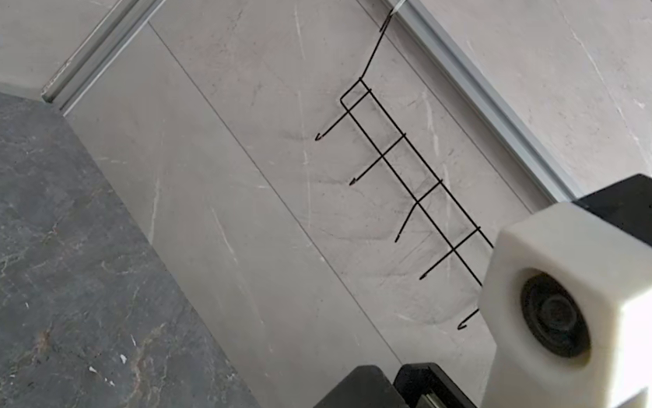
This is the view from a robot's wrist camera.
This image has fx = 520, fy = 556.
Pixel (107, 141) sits 829 mm from the camera.
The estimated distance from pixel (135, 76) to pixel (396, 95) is 411 mm.
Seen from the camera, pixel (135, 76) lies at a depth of 815 mm.
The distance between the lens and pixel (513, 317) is 126 mm.
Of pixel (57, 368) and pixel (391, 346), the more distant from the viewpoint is pixel (391, 346).
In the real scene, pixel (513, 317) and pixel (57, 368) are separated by 472 mm, point to point.
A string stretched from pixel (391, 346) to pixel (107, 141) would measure 535 mm.
